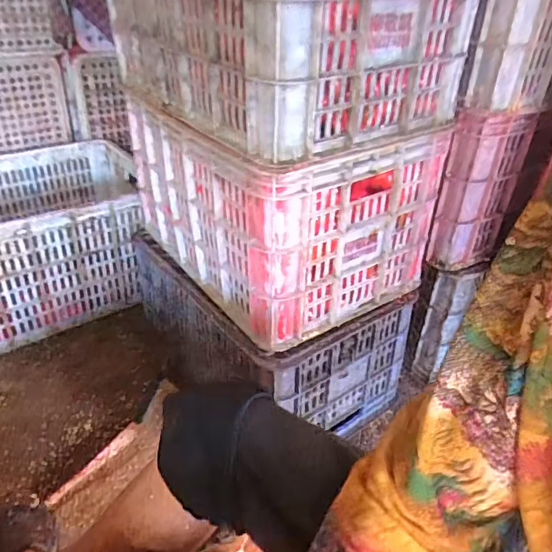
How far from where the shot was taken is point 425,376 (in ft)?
3.214

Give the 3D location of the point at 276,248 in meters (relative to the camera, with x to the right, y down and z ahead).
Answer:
(0.000, -0.034, 0.609)

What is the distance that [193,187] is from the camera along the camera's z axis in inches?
26.96

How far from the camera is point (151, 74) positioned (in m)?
0.627

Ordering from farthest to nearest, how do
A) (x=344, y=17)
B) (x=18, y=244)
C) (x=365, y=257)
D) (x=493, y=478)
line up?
1. (x=18, y=244)
2. (x=365, y=257)
3. (x=344, y=17)
4. (x=493, y=478)

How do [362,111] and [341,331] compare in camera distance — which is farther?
[341,331]

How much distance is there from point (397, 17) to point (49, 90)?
637 millimetres

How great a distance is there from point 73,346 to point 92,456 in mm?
234

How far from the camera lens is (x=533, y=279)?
270 millimetres

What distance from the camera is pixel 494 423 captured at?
0.278 meters

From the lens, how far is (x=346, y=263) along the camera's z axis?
0.702 metres

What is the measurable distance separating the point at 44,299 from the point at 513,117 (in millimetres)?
848

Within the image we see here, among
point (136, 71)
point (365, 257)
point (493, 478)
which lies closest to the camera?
point (493, 478)

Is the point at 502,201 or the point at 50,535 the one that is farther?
the point at 502,201

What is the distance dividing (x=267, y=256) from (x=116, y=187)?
0.536 meters

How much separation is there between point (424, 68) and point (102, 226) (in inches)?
22.74

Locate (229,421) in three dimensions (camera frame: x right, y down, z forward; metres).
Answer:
(-0.046, 0.144, 0.487)

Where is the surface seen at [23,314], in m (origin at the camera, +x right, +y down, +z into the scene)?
(-0.458, 0.070, 0.894)

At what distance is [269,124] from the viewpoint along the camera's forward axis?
0.525 metres

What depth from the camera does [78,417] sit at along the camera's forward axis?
0.885 m

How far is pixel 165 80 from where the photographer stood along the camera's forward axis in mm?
618

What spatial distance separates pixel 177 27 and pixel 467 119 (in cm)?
43.6

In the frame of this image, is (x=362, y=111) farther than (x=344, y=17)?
Yes
